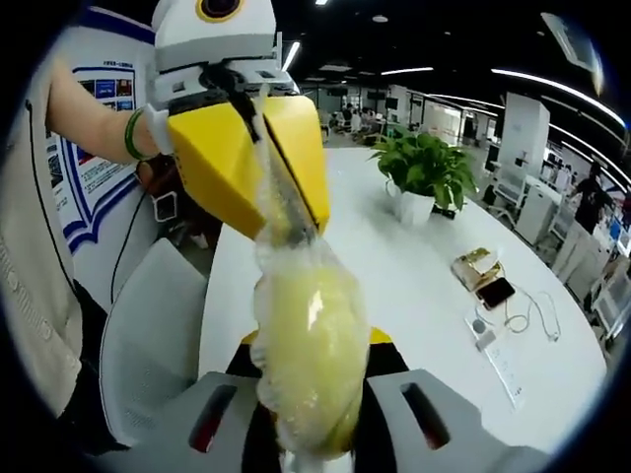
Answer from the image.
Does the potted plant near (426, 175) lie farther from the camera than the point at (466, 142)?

No

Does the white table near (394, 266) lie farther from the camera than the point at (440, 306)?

Yes

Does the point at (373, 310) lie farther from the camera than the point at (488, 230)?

No

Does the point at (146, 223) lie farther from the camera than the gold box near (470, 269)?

Yes

